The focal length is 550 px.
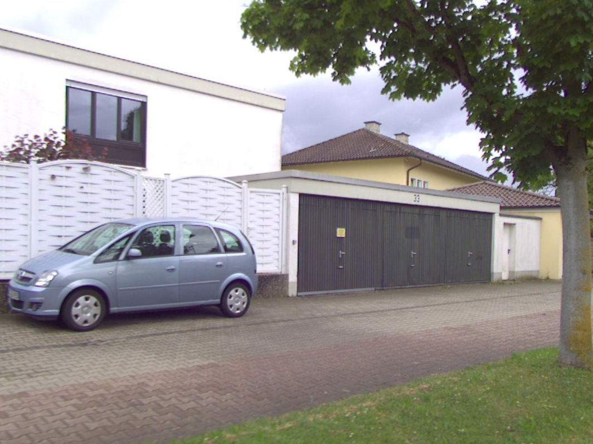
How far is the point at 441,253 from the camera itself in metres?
17.1

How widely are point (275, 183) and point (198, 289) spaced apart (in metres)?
4.77

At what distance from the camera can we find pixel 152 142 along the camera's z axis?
16.9 metres

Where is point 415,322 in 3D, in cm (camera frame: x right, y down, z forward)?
(202, 164, 943)

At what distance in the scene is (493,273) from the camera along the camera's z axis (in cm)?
1915

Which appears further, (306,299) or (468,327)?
(306,299)

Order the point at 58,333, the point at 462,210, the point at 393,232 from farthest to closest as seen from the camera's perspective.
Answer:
the point at 462,210 → the point at 393,232 → the point at 58,333

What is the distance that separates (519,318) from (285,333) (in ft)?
16.7

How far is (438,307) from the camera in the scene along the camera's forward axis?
11597 mm

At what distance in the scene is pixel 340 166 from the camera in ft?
114

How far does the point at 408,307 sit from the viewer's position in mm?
11333

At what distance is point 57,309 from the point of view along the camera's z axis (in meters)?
7.29

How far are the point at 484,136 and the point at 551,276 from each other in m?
16.6

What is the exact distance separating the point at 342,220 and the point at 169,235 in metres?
6.11

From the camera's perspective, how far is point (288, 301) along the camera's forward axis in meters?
11.4

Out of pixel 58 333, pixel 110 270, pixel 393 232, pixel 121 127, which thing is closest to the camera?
pixel 58 333

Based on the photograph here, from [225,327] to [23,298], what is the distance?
2863mm

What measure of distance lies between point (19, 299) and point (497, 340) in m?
6.84

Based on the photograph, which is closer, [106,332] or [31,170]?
[106,332]

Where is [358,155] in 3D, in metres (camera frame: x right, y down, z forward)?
(3.65, -3.77, 33.18)

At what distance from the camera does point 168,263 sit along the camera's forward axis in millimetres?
8346

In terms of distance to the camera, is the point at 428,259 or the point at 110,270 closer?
the point at 110,270

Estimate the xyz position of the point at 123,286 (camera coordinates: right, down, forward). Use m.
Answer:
(-2.52, 0.91, 7.86)
